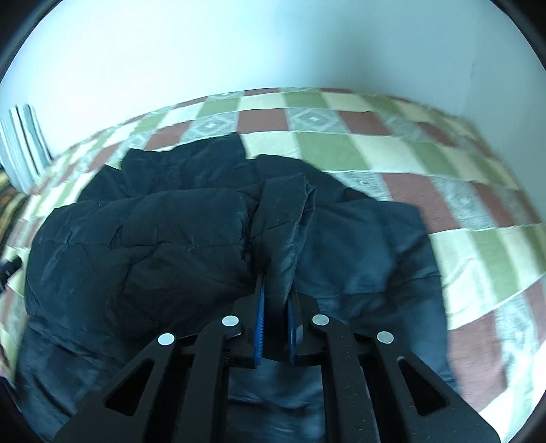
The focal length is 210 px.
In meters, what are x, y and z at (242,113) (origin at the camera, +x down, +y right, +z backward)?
(-0.230, -0.065, -0.371)

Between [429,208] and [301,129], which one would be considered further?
[301,129]

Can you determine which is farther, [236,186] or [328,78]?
[328,78]

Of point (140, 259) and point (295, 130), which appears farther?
point (295, 130)

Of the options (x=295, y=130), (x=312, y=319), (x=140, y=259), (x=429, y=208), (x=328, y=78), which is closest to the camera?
(x=312, y=319)

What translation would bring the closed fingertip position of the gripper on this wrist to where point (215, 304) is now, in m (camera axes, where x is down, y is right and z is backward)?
(0.016, -0.042, -0.003)

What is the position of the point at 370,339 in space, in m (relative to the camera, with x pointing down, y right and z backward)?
(0.043, 0.037, -0.067)

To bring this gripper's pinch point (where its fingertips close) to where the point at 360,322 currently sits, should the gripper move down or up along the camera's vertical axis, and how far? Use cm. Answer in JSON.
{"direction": "down", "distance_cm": 3.2}

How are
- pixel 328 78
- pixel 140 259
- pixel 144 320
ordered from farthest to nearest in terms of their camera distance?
pixel 328 78 > pixel 140 259 > pixel 144 320

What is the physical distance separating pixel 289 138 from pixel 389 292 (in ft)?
0.84

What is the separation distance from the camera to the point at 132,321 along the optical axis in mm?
124

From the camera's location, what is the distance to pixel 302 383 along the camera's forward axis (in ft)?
0.34

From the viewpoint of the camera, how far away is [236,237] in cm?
16.4

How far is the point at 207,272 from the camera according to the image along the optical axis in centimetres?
14.5

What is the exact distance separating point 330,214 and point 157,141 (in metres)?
0.36

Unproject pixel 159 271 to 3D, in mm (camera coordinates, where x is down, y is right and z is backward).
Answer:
(34, -90, -142)

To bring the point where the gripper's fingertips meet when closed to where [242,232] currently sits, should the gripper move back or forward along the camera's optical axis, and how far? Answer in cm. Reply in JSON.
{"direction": "forward", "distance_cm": 3.8}

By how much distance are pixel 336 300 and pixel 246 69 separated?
1.948 ft

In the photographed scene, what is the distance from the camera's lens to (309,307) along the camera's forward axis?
3.57 inches

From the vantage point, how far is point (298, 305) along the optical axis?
92 millimetres

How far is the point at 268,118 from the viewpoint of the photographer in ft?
1.14

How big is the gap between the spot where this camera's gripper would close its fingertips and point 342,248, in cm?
6.4

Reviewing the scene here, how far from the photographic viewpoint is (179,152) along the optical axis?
0.28 metres

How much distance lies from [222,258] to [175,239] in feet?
0.16

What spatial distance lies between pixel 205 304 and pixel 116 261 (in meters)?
0.10

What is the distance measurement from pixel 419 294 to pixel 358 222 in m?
0.08

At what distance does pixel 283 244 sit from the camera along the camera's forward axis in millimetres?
128
